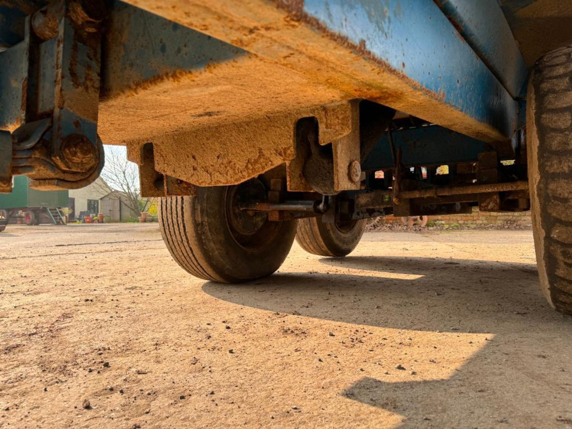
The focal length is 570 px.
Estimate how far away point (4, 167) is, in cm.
191.7
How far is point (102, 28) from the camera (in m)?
2.078
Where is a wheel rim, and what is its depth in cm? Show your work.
Pixel: (248, 220)
Edges: (238, 185), (260, 250)
Apparent size = sqrt((260 - 238)^2 + (250 - 185)^2) = 69 px
Physical size ≈ 43.7 cm
Distance = focal length * physical size / apparent size = 570 * 43.7 / 69 = 361.0 cm
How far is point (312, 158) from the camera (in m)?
2.501
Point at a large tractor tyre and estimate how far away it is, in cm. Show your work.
Pixel: (225, 234)
Edges: (159, 219), (290, 248)
Apparent size = sqrt((290 - 159)^2 + (248 - 219)^2) = 134 px
Physical size ≈ 79.6 cm
Distance = focal length * physical size / apparent size = 570 * 79.6 / 134 = 338.6 cm
